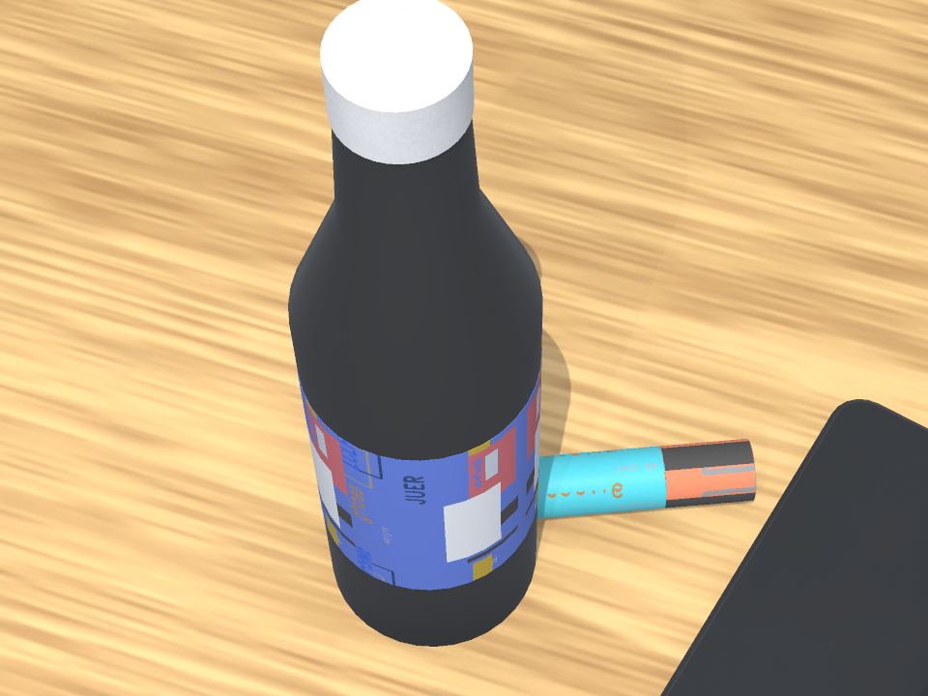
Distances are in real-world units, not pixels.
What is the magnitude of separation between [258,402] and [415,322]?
0.612 ft

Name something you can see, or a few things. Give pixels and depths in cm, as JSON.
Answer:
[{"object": "battery", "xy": [646, 478], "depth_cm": 58.9}]

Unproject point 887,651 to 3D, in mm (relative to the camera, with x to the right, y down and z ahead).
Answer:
(119, 85, 571)

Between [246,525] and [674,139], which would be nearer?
[246,525]

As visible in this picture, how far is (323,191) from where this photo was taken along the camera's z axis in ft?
2.179

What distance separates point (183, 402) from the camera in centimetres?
62.5

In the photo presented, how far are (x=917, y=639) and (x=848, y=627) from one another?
0.064 feet

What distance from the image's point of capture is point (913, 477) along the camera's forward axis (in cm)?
59.8

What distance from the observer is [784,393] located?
0.623 metres

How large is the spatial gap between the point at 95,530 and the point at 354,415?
16.1 cm

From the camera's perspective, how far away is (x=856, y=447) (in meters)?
0.603

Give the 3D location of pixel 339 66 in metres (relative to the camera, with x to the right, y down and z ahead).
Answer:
(-0.024, -0.055, 0.398)

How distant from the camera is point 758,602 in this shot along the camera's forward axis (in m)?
0.579

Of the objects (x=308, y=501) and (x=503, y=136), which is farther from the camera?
(x=503, y=136)

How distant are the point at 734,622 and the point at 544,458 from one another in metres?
0.072

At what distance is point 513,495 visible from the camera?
0.523m

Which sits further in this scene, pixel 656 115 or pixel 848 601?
pixel 656 115

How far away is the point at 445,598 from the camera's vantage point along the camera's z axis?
55.4 cm
